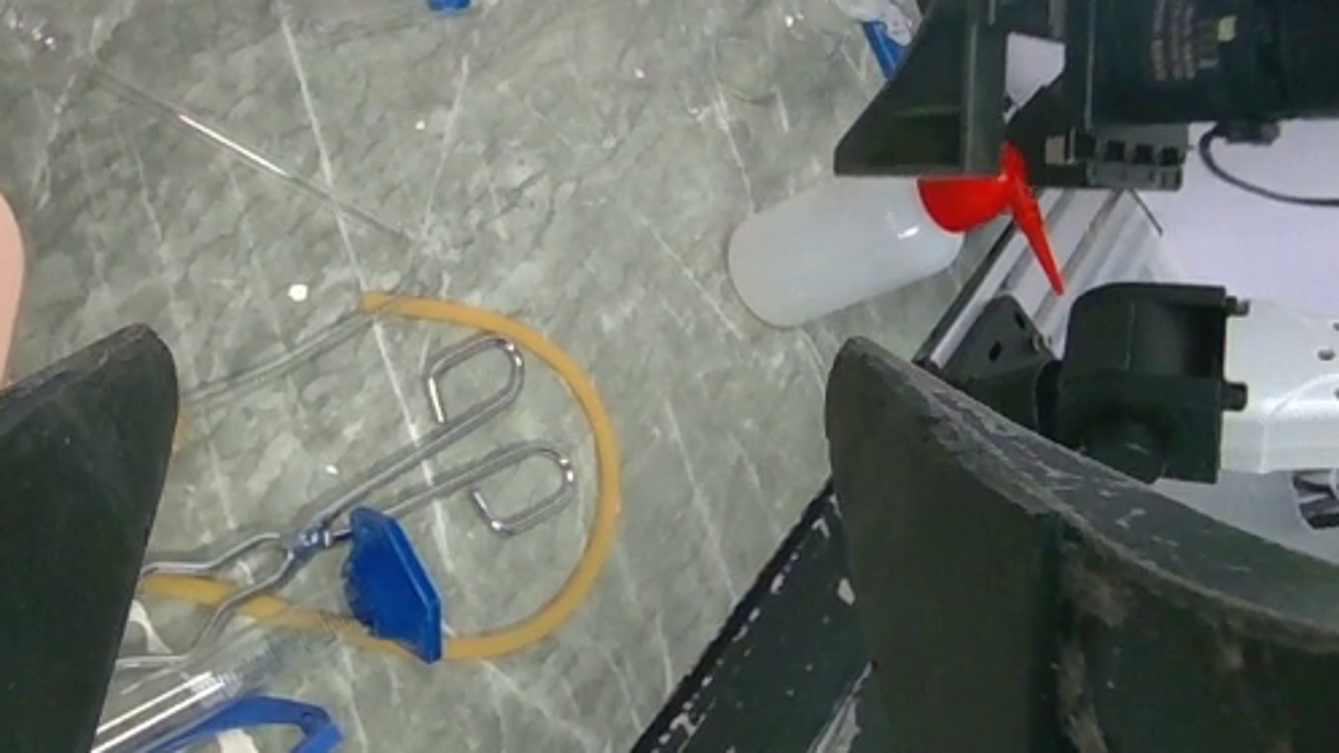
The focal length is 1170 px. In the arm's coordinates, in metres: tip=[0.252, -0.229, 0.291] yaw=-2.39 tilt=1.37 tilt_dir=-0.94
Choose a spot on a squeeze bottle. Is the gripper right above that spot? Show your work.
Squeeze bottle: pixel (867, 235)
Where the gripper would land: (57, 596)
Error right in the image: about 0.296 m
Error up in the image: about 0.168 m
Image right, in the arm's axes = (cos(yaw), sin(yaw)) = (cos(-2.39), sin(-2.39)) = (-0.731, -0.683)
Image up, in the arm's axes = (-sin(yaw), cos(yaw)) = (0.683, -0.731)
Move = error right * image right + error up * image up = 0.296 * (-0.731, -0.683) + 0.168 * (0.683, -0.731) = (-0.102, -0.325) m
Goal = tip + move = (0.252, -0.229) + (-0.102, -0.325) = (0.150, -0.554) m
Length of the move = sqrt((-0.102)^2 + (-0.325)^2) = 0.341 m
Lined up (within 0.02 m)? 0.341 >= 0.02, so no
